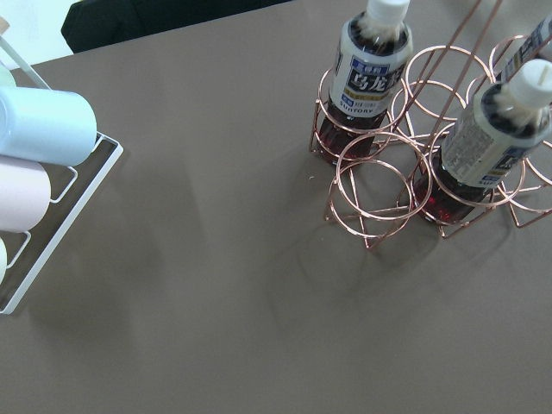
Measured from the camera, pixel (285, 354) is 42cm away.
Along the camera's viewing axis, pixel (446, 70) is 54cm out.
In this image, the depth of pixel (442, 314) is roughly 43cm.
